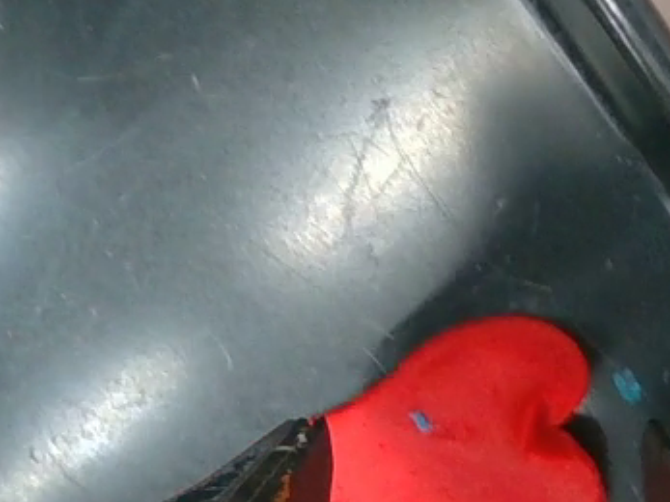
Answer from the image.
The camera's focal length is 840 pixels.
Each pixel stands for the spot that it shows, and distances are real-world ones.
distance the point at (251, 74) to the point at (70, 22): 0.036 m
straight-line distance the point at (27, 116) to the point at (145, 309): 0.042 m
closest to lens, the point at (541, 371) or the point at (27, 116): the point at (541, 371)
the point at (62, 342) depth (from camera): 0.190 m
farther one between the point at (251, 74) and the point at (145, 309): the point at (145, 309)
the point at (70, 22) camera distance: 0.167 m
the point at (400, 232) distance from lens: 0.154 m
